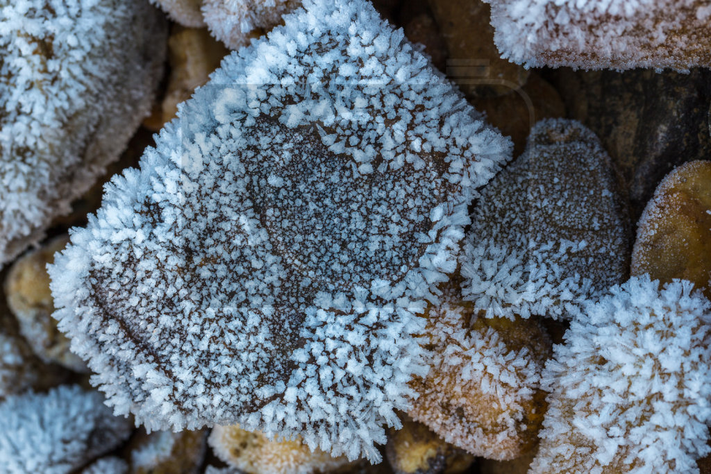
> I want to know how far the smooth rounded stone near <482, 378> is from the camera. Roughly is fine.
Roughly 8cm from the viewpoint.
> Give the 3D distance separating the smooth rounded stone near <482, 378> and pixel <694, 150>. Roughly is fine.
The distance is about 4cm.
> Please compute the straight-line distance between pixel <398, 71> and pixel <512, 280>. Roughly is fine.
3cm
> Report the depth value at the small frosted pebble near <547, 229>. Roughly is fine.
I'd estimate 8cm.
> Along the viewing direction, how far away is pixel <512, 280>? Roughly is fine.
Depth: 8cm.
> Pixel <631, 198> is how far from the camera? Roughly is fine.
Pixel <631, 198> sits about 9cm away.
